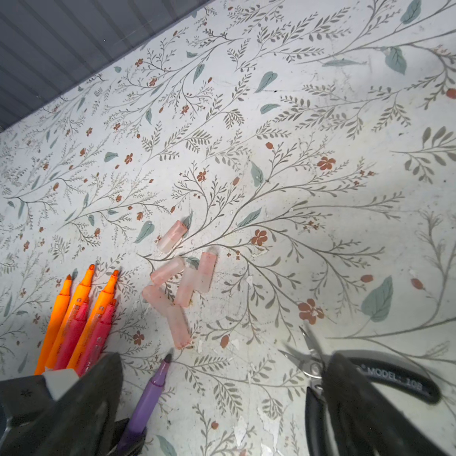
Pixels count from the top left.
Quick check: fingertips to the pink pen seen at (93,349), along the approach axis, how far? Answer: 13.0 centimetres
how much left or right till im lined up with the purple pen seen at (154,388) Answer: 6.6 centimetres left
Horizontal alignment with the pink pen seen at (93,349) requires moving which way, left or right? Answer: left
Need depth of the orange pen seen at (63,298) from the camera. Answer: 33.0 centimetres
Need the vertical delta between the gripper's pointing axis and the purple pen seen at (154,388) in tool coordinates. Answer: 14.2 centimetres down
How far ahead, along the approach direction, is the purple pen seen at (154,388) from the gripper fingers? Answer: 8.3 centimetres
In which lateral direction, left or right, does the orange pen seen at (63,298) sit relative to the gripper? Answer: left
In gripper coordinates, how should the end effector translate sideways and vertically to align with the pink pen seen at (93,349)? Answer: 14.7 centimetres left; 15.2 centimetres down
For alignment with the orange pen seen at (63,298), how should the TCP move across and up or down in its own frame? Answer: 21.2 centimetres left; 14.0 centimetres down
